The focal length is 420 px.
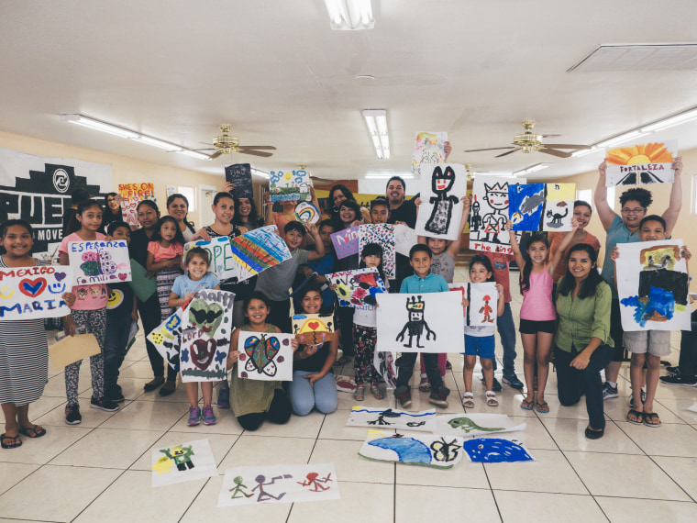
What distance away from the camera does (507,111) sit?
5.26 m

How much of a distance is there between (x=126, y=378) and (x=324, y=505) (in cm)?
256

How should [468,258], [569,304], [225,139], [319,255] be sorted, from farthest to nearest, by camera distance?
[468,258] > [225,139] > [319,255] > [569,304]

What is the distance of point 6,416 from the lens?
2.62 metres

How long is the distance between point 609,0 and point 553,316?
1.99 m

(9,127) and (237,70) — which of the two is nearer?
(237,70)

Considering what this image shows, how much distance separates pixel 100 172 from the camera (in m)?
8.46

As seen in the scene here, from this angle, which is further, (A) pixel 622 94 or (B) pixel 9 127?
(B) pixel 9 127

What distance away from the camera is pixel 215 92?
176 inches

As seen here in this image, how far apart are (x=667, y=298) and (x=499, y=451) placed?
59.2 inches

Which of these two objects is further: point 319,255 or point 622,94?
point 622,94

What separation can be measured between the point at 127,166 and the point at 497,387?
9044 mm

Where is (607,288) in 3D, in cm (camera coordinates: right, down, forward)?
(167, 17, 273)

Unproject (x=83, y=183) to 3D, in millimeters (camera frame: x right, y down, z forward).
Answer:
(-5011, -1485, 8023)

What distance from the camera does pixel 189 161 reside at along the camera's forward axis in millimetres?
10281

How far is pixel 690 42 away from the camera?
310cm

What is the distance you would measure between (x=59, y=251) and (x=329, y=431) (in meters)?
2.22

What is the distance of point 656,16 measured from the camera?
8.87 ft

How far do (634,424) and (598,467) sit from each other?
2.52ft

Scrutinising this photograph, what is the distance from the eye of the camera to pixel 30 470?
2.36 metres

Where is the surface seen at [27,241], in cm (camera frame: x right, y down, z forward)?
(-197, -12, 261)

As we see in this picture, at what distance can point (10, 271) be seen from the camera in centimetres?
249

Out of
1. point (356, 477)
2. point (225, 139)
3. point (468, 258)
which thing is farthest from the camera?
point (468, 258)
